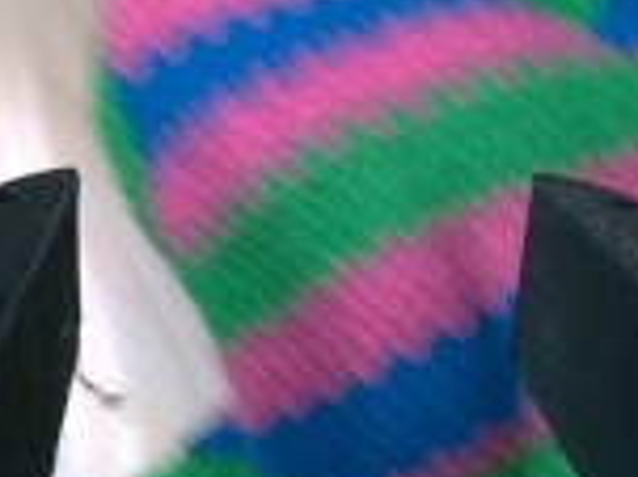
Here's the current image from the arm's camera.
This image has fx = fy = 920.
Of the hat at (500, 145) and the point at (95, 407), the camera is closer to the hat at (500, 145).
In the depth comparison of the point at (589, 335) and the point at (340, 65), the closer one is the point at (589, 335).
Looking through the camera, the point at (242, 132) is about 13.0 centimeters away.
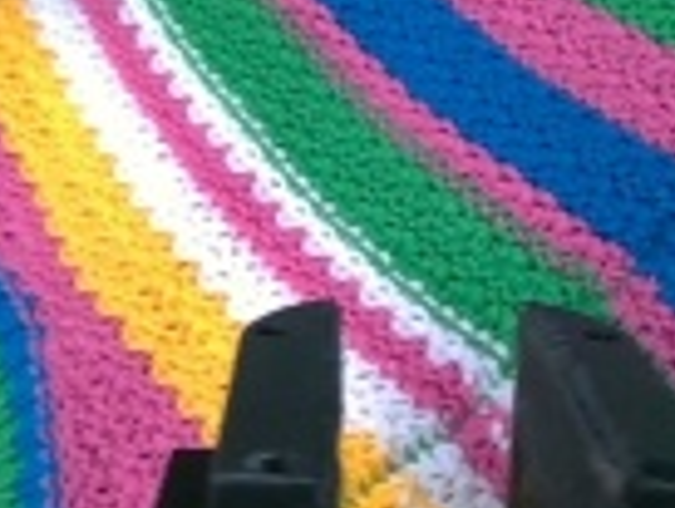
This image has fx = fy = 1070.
In the depth comparison of the sweater at (386, 91) and the point at (431, 480), the closer one is the point at (431, 480).
Looking through the camera, the point at (357, 91) is about 15.3 centimeters away.
